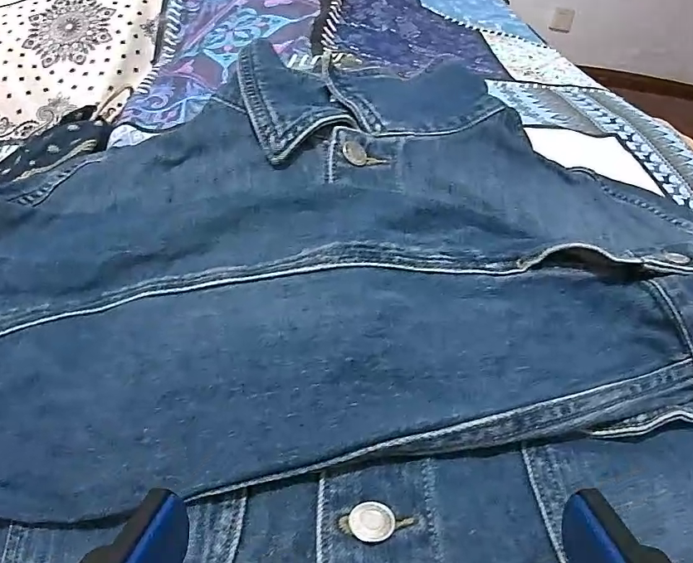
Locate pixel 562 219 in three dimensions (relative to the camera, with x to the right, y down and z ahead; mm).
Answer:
(128, -41, 287)

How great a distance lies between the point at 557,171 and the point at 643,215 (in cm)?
6.6

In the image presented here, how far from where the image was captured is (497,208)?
286mm

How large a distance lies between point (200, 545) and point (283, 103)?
24.6cm

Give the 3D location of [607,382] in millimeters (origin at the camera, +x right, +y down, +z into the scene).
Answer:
(111, 40, 194)

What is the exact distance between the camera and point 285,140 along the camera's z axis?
284 millimetres

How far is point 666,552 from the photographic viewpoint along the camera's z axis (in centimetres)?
14.0

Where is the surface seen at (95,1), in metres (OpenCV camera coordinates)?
(-0.288, -0.334, 0.473)

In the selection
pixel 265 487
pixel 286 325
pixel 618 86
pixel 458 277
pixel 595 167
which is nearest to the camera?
pixel 265 487

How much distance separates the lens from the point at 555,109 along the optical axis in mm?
441

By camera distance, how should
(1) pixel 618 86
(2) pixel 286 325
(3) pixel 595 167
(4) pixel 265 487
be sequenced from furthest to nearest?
(1) pixel 618 86 → (3) pixel 595 167 → (2) pixel 286 325 → (4) pixel 265 487

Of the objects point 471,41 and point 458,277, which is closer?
point 458,277

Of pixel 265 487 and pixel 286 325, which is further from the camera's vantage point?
pixel 286 325

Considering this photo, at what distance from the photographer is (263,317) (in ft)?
0.724

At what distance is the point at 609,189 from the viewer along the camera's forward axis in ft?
1.062

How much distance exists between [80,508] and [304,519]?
0.096 m

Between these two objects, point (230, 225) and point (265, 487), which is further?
point (230, 225)

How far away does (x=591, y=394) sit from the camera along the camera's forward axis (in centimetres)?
19.0

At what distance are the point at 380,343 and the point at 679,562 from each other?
0.148 m

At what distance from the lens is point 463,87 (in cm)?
33.2

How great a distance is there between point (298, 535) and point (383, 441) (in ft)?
0.148

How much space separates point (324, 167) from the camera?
0.283 metres

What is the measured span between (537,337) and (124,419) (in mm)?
182
